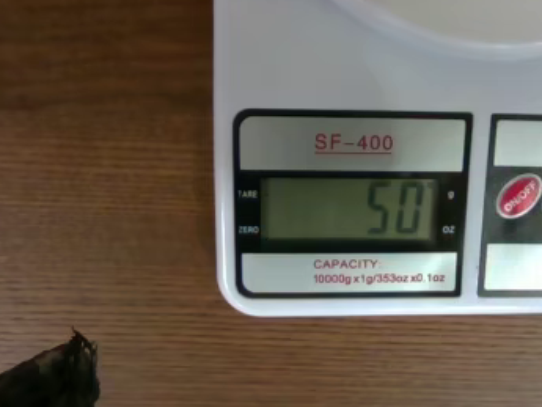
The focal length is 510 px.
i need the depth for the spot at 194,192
17 centimeters
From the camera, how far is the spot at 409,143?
14 centimeters
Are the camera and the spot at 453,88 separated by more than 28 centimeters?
no
